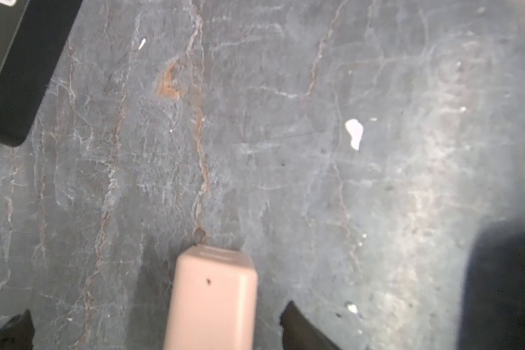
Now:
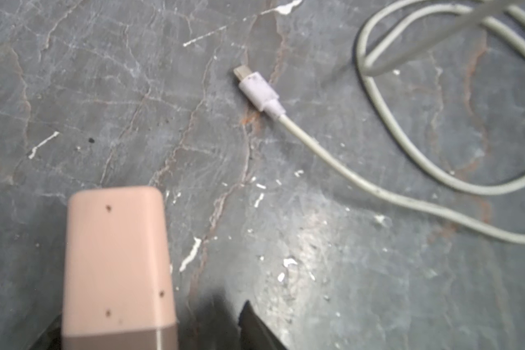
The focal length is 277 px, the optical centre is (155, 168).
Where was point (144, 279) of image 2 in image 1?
moved
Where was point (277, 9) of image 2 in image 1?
out of view
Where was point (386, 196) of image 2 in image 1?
out of view
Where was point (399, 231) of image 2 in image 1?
out of view
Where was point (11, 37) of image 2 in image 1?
out of view
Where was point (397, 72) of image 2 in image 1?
out of view
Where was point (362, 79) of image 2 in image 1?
out of view
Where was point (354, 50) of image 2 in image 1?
out of view
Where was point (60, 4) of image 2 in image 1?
out of view
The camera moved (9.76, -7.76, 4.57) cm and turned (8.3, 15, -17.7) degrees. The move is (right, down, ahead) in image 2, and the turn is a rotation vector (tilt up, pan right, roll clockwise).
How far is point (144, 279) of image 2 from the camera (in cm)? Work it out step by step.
In image 1: it moved, so can't triangulate
Estimated depth: about 6.7 cm
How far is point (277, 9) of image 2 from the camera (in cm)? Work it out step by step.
In image 1: out of view, so can't triangulate
Estimated depth: about 14.0 cm
